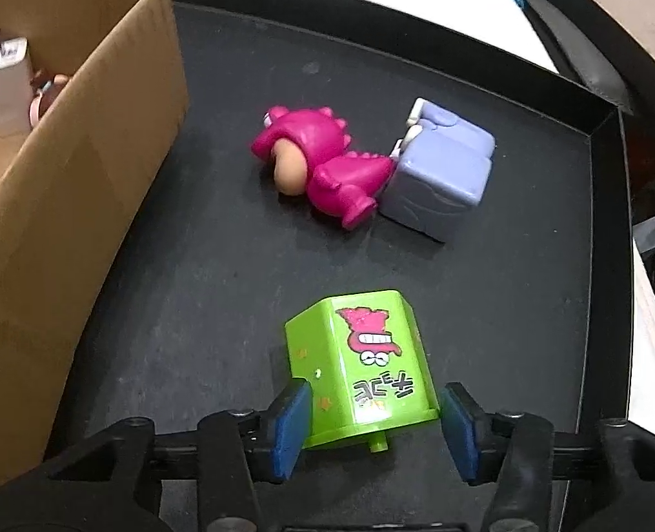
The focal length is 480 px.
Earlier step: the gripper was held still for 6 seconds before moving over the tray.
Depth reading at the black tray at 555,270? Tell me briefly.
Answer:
24.3 centimeters, roughly.
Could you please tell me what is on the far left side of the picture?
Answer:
It is an open cardboard box.
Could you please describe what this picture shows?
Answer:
A black tray holds a few colourful plastic toys, with a cardboard box on the left and a black gripper with blue pads reaching in from the bottom.
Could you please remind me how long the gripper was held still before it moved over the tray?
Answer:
6 seconds
